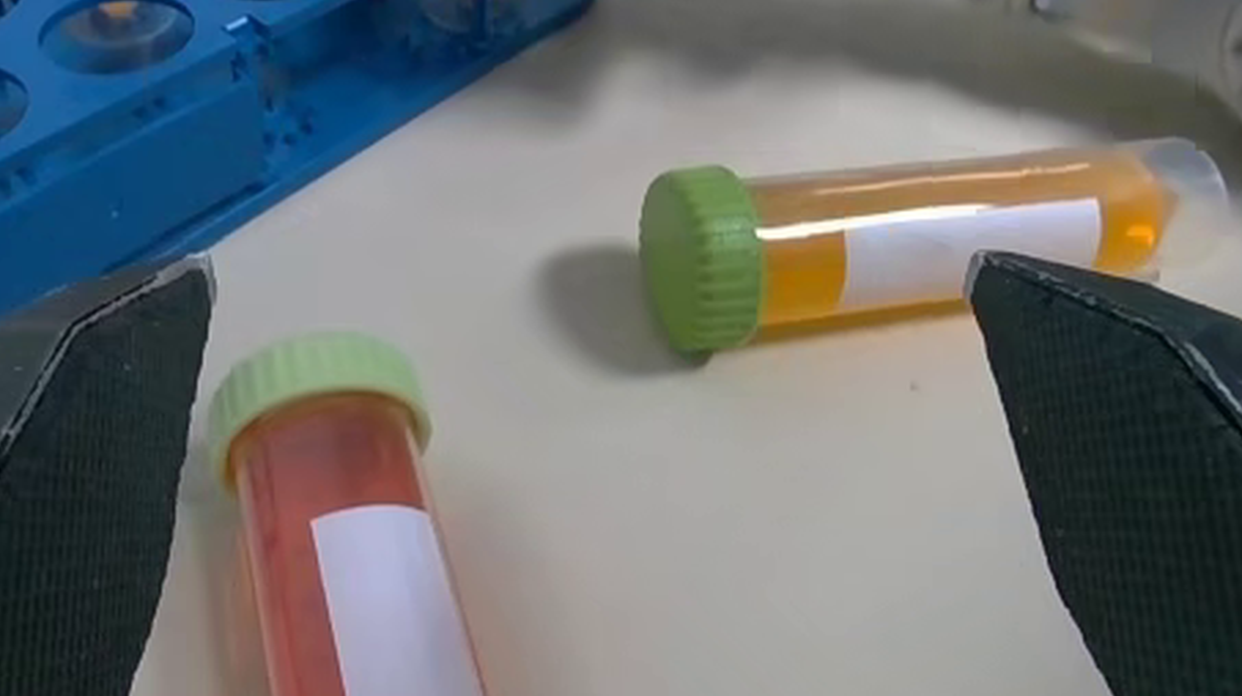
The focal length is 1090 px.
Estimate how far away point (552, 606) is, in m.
0.176
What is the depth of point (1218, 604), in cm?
6.9
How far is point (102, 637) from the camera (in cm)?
7.6
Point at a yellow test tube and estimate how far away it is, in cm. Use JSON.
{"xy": [752, 256], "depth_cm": 20.0}
